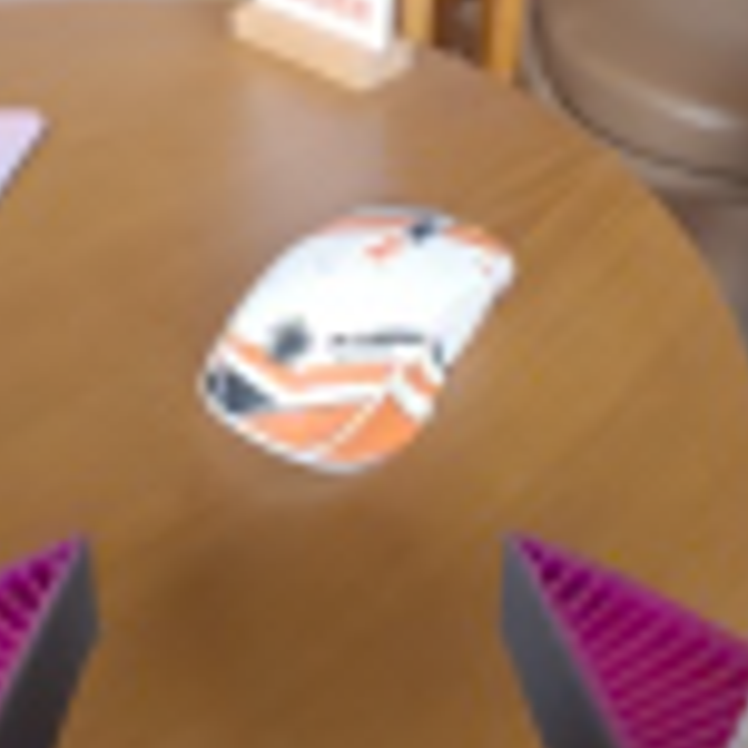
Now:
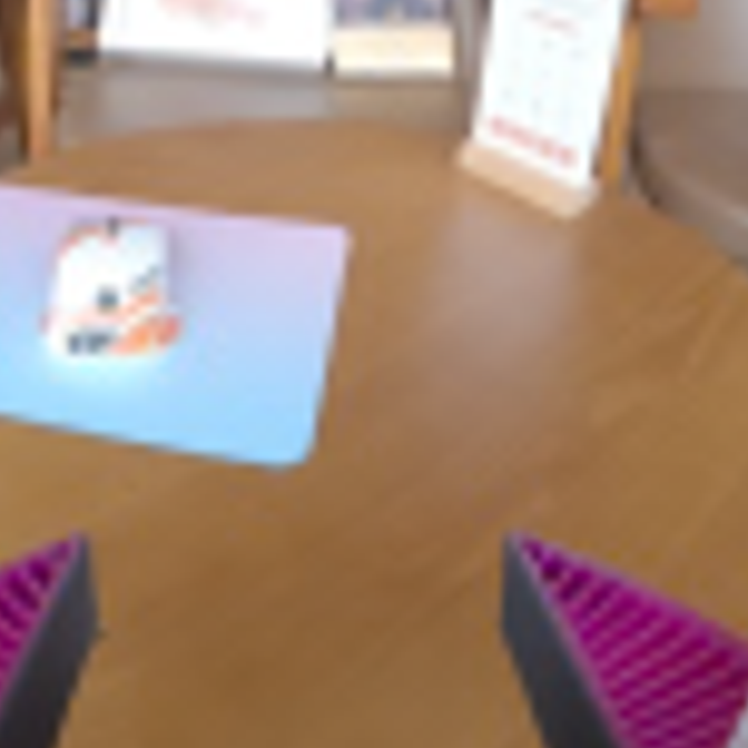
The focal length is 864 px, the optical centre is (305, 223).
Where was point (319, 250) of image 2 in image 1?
[0, 139]
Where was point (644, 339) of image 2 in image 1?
hidden
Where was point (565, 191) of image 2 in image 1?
[361, 57]
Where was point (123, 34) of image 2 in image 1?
out of view
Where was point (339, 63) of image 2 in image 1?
out of view
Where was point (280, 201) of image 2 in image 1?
out of view
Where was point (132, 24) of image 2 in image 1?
out of view
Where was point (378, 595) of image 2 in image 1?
out of view
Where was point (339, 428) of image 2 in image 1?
out of view
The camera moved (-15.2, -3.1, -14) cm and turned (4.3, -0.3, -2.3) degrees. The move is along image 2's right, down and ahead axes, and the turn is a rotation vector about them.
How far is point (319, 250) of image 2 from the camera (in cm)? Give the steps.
Match in image 1: (0, 139)
Lens distortion: too large to triangulate
Depth by eye ≈ 54.1 cm
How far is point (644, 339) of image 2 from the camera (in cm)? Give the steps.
Match in image 1: hidden, so can't triangulate
Depth by eye ≈ 48.4 cm
